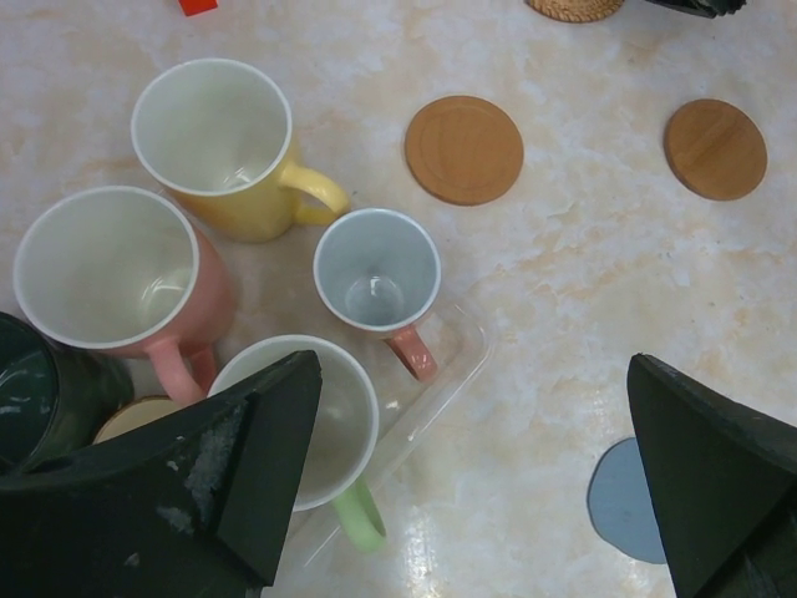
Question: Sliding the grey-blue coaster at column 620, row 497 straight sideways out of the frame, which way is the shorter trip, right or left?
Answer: right

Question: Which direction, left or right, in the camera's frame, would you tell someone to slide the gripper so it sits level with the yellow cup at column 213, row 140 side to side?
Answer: left

